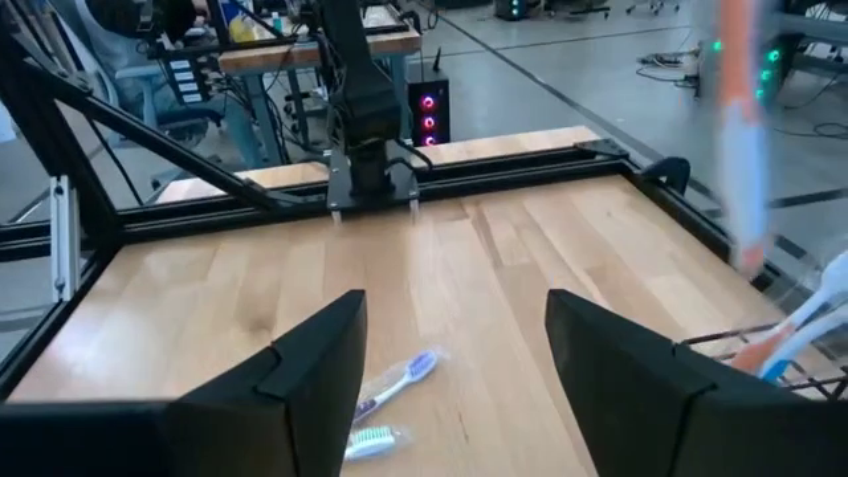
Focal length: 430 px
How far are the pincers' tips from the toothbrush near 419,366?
The toothbrush near 419,366 is 27.4 centimetres away.
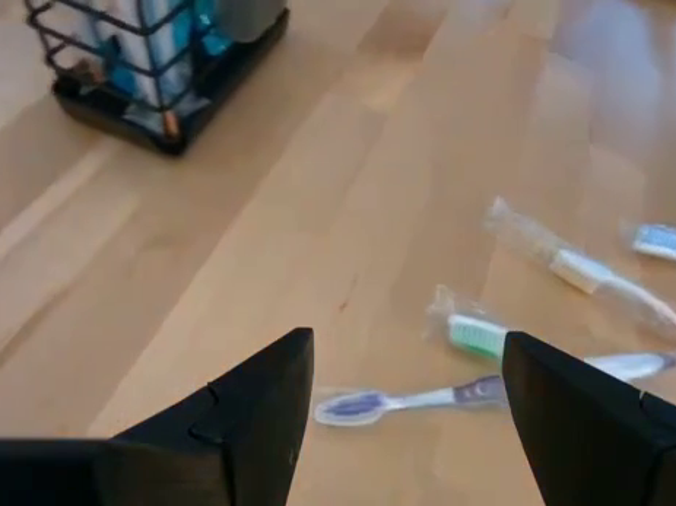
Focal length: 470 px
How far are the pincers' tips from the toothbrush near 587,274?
The toothbrush near 587,274 is 19.8 centimetres away.
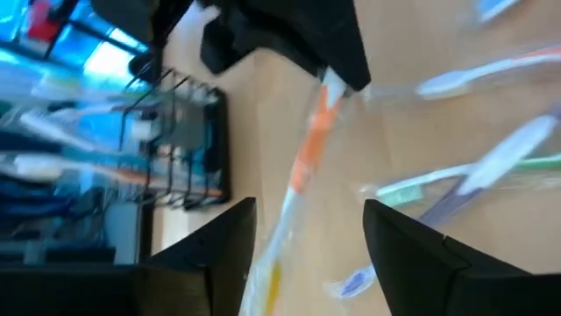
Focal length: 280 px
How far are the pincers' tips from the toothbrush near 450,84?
The toothbrush near 450,84 is 15.1 centimetres away.
